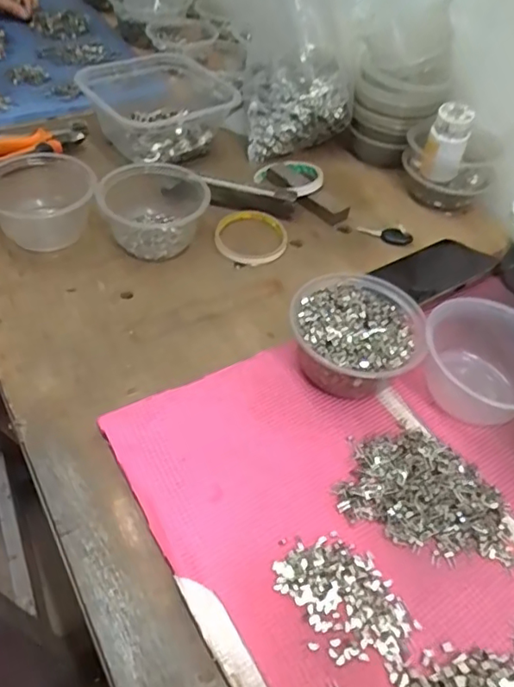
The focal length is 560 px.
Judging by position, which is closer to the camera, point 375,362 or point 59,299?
point 375,362

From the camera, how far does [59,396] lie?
18.68 inches

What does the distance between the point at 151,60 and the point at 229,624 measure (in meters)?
0.729

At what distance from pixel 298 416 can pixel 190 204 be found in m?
0.303

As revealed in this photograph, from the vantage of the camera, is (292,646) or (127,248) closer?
(292,646)

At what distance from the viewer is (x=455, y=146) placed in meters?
0.653

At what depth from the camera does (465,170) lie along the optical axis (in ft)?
2.266

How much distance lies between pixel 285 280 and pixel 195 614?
0.349m

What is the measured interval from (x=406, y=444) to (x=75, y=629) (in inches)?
33.38

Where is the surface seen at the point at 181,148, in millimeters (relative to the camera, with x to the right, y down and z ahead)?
(-97, -252, 716)

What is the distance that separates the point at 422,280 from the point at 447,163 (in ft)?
0.503

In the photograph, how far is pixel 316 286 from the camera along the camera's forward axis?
1.636 feet

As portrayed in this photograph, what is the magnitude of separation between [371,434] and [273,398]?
0.087m

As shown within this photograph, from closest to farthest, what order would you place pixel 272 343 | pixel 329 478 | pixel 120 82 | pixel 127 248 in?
pixel 329 478
pixel 272 343
pixel 127 248
pixel 120 82

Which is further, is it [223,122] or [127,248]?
[223,122]

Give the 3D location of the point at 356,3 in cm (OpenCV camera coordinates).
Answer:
(12.9, -43.8, 71.8)

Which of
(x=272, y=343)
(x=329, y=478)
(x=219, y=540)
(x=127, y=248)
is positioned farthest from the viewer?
(x=127, y=248)

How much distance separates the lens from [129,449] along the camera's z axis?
1.427 ft

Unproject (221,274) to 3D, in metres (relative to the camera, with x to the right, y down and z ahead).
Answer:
(-0.038, -0.074, 0.596)

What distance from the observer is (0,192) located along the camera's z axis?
1.987 feet

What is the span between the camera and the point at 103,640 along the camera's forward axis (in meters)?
0.360

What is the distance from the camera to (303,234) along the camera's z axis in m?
0.652

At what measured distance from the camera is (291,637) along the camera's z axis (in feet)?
1.188
